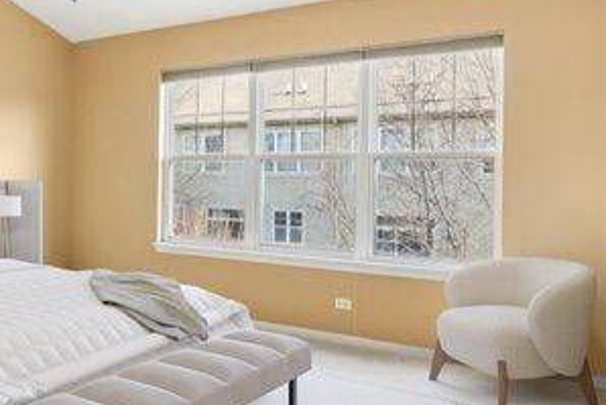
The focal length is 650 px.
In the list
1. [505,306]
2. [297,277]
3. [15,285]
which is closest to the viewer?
[15,285]

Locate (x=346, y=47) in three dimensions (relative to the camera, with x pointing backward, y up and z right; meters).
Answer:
(-4.82, 1.14, 0.30)

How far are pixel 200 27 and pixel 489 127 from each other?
247cm

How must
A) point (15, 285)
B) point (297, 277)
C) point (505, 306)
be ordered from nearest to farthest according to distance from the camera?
point (15, 285) → point (505, 306) → point (297, 277)

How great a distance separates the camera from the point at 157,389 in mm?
2320

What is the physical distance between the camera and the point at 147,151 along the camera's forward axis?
5697 millimetres

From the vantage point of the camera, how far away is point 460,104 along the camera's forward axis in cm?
463

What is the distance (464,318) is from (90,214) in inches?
146

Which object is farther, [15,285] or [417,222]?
[417,222]

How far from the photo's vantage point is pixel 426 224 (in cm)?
475

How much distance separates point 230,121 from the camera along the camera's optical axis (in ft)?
17.8

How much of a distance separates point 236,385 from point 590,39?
10.0 ft

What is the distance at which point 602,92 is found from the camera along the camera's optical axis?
411 centimetres

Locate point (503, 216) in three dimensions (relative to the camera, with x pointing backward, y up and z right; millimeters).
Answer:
(-4407, -85, 1263)

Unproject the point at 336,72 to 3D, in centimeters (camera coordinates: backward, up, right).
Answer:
(-500, 100, 24)

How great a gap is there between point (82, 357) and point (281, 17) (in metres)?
3.29

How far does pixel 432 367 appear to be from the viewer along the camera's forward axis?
4.14 m

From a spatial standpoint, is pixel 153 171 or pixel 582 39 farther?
pixel 153 171

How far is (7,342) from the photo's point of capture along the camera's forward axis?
245 centimetres

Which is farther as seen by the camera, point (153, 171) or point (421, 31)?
point (153, 171)

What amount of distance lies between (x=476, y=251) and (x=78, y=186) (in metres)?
3.70

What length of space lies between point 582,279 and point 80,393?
267cm

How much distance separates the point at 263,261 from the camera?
520 centimetres
